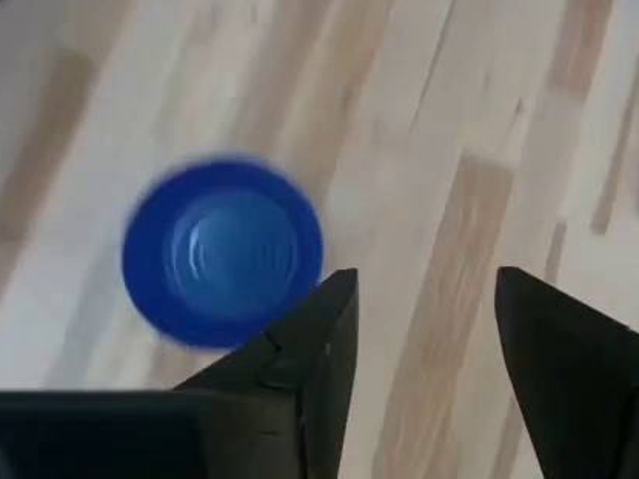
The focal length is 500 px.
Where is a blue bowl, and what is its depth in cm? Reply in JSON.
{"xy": [224, 233], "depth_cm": 35.0}
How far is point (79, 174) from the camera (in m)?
0.34
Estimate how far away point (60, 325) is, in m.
0.33
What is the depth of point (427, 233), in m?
0.38
